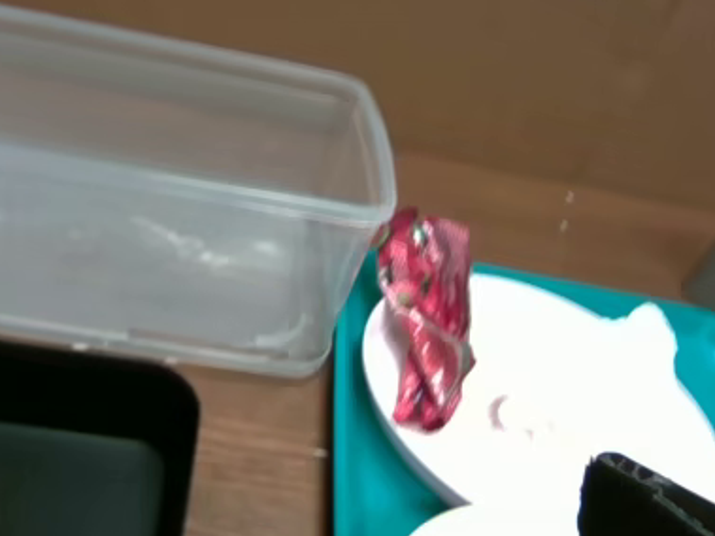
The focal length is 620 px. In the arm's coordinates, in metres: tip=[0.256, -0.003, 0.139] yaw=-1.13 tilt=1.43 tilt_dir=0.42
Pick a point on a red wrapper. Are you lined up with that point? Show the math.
Red wrapper: at (425, 240)
Where the gripper would land if lowered straight down: below the image
Offset right in the image ≈ 0.097 m
Offset up in the image ≈ 0.237 m
Image right, in the arm's axes = (cos(yaw), sin(yaw)) = (cos(-1.13), sin(-1.13)) = (0.427, -0.904)
Image up, in the arm's axes = (-sin(yaw), cos(yaw)) = (0.904, 0.427)
Move = offset right × image right + offset up × image up = 0.097 × (0.427, -0.904) + 0.237 × (0.904, 0.427) = (0.256, 0.014) m
Goal = tip + move = (0.256, -0.003) + (0.256, 0.014) = (0.512, 0.011) m
Distance to move = √(0.256² + 0.014²) = 0.256 m
Lined up (within 0.02 m)? 0.256 ≥ 0.02, so no
